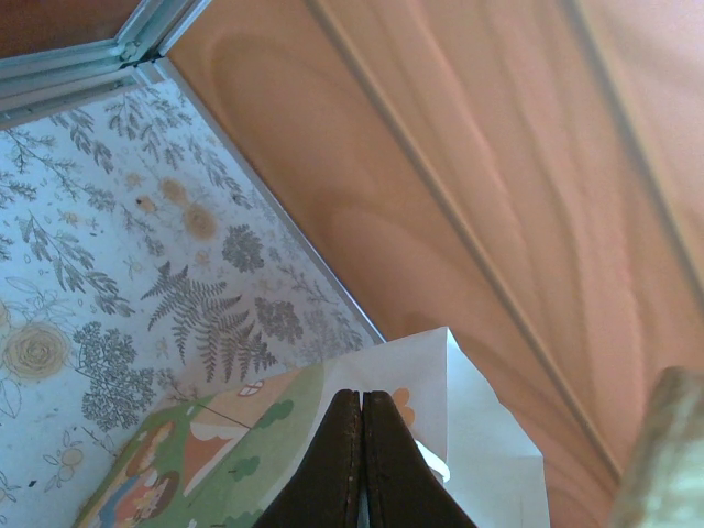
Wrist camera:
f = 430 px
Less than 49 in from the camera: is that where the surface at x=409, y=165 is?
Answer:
Yes.
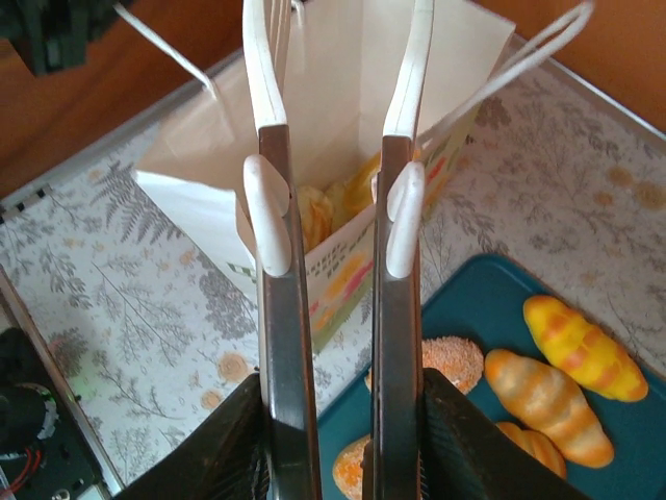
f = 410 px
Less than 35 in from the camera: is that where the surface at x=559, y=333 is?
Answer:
Yes.
